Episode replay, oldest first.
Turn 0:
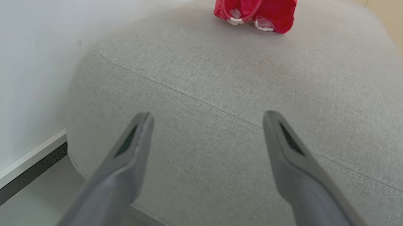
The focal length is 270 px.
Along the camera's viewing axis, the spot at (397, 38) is 1335 millimetres out.
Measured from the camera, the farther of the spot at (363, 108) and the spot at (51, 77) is the spot at (51, 77).
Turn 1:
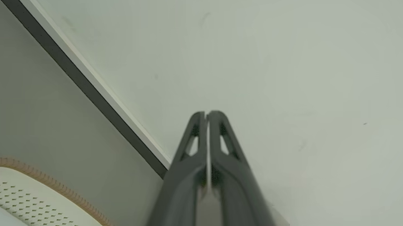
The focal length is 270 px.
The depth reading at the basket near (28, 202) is 425 millimetres.
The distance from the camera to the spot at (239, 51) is 584 millimetres.
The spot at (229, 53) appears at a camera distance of 590 millimetres.
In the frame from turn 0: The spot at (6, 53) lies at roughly 398 millimetres from the camera.
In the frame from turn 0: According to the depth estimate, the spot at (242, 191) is 334 millimetres from the camera.
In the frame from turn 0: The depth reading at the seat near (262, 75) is 367 millimetres.
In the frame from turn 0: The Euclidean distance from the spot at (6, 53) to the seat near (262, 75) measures 380 millimetres.
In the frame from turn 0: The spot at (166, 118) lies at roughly 346 millimetres from the camera.
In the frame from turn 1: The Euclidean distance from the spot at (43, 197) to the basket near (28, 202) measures 35 millimetres.
